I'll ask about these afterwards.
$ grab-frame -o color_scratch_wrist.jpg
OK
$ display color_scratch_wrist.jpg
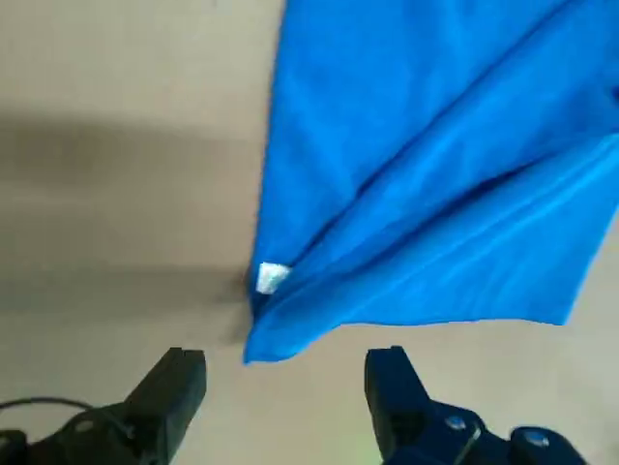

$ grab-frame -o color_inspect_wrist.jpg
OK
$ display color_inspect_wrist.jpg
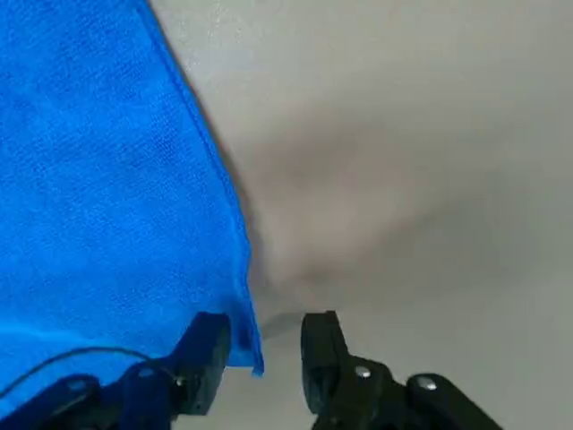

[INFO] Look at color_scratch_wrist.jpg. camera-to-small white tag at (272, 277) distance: 26.7 centimetres.
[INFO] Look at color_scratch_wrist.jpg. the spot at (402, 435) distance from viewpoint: 9.5 centimetres.
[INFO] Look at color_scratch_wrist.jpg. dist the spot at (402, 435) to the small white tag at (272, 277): 18.0 centimetres.
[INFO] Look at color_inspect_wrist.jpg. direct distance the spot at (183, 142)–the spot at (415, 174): 10.5 centimetres.
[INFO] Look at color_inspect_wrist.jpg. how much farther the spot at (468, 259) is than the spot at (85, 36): 2.7 centimetres.
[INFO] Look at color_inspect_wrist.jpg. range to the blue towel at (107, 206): 16.4 centimetres.
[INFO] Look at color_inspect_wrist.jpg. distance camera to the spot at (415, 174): 15.6 centimetres.
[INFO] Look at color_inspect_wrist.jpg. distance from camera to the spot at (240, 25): 13.9 centimetres.
